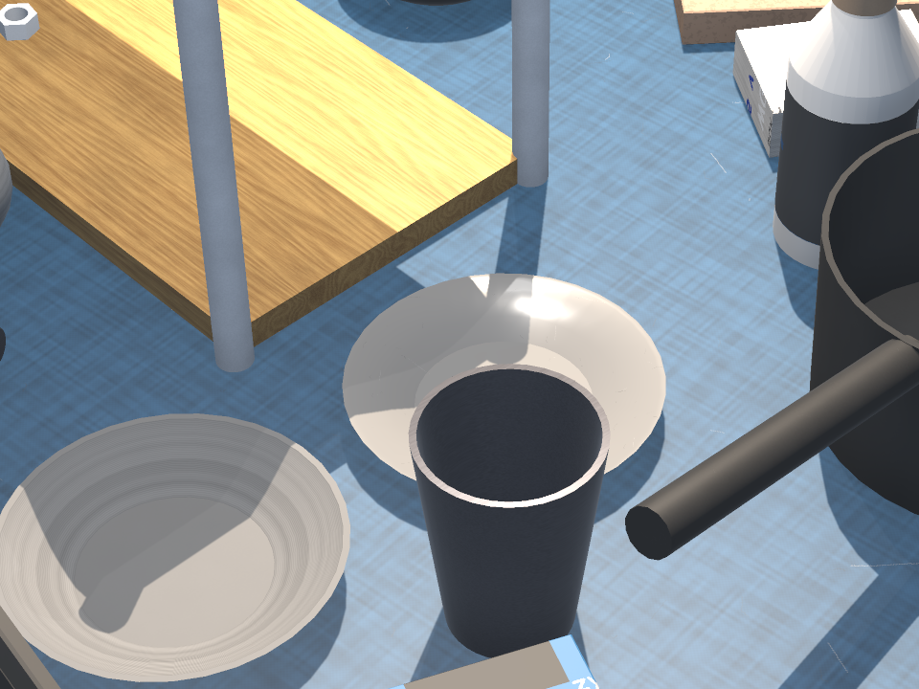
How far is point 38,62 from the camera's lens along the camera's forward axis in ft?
4.170

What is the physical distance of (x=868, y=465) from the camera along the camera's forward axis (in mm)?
1053

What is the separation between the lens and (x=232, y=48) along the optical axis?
1277 mm

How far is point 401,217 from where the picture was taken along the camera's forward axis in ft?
3.854

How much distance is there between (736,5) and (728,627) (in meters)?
0.411

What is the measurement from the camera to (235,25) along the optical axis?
1292mm

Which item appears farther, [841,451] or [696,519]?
[841,451]

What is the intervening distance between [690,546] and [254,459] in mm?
193

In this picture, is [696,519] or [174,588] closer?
[696,519]

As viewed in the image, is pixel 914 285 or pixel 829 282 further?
pixel 914 285

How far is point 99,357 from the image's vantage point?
1.130 m

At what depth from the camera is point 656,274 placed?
1166 millimetres

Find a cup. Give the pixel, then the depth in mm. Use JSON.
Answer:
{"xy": [509, 455], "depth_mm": 996}

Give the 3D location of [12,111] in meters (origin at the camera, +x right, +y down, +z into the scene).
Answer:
(-0.228, -0.119, 1.241)

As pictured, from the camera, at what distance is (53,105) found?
1.244 meters

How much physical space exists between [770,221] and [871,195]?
0.337 feet

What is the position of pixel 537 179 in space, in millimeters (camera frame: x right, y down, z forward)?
(39, -82, 1212)

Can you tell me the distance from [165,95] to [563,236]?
22.4 cm
